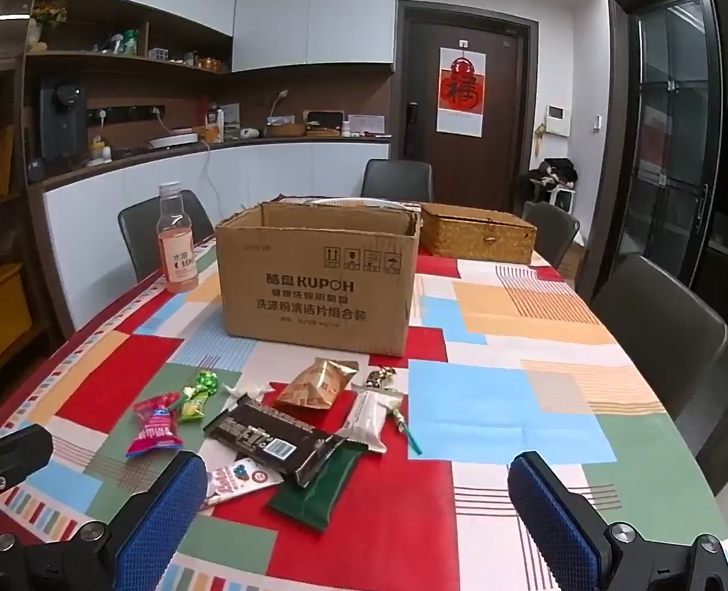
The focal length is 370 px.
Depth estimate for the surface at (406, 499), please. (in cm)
25.4 centimeters
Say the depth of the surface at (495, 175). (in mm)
2537 millimeters
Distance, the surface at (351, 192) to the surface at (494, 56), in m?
1.535 meters
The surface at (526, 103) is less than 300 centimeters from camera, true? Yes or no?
yes
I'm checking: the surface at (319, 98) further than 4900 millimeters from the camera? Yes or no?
no
